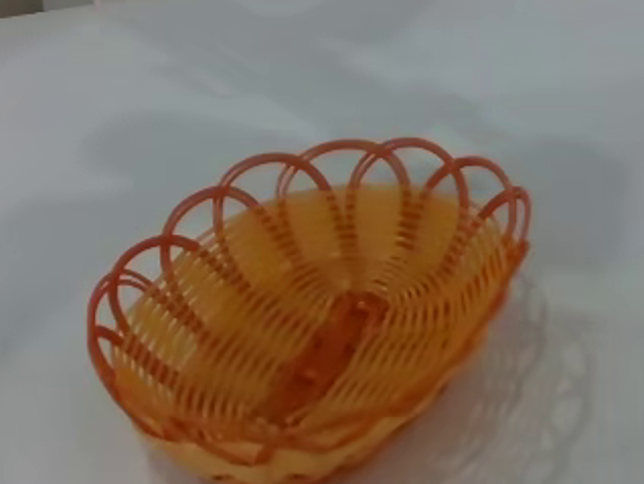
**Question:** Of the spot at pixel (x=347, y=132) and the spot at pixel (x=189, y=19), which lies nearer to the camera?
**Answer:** the spot at pixel (x=347, y=132)

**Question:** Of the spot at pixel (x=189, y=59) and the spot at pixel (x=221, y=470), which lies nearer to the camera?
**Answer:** the spot at pixel (x=221, y=470)

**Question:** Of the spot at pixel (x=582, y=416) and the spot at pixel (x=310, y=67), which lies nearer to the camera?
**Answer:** the spot at pixel (x=582, y=416)

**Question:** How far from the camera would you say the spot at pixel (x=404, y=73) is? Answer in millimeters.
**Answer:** 638mm

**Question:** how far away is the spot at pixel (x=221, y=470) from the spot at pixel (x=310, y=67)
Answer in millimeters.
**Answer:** 336mm

